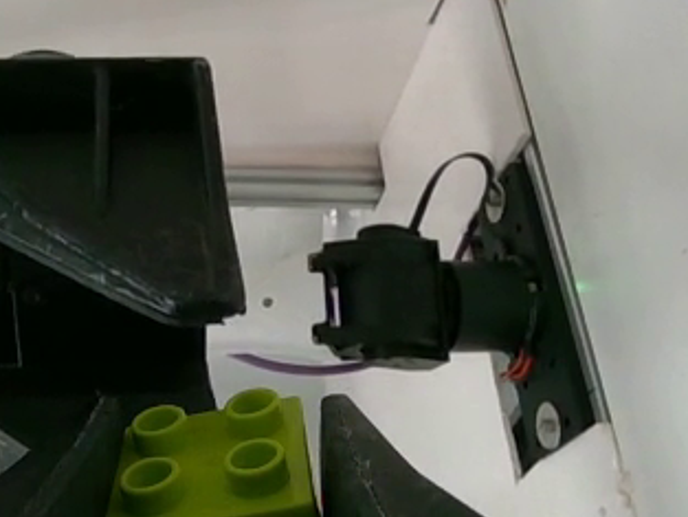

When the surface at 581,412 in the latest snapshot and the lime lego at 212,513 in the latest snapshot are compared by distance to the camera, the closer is the lime lego at 212,513 in the latest snapshot.
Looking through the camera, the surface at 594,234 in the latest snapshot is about 0.534 m away.
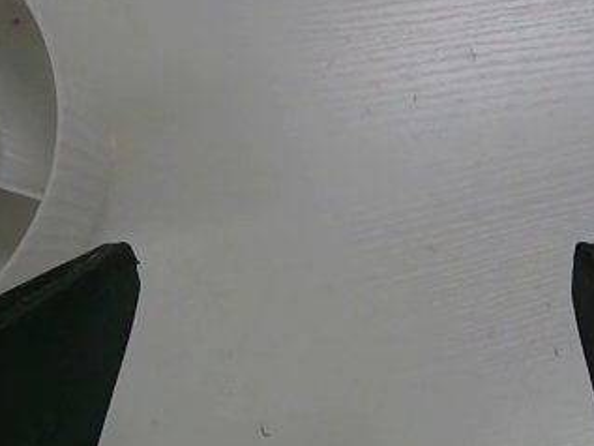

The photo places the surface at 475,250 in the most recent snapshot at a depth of 0.325 m.
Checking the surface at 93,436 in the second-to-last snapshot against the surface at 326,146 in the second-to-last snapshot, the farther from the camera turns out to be the surface at 326,146 in the second-to-last snapshot.
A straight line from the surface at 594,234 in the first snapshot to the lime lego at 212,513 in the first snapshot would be 0.451 m long.
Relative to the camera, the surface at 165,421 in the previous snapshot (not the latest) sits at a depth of 0.141 m.
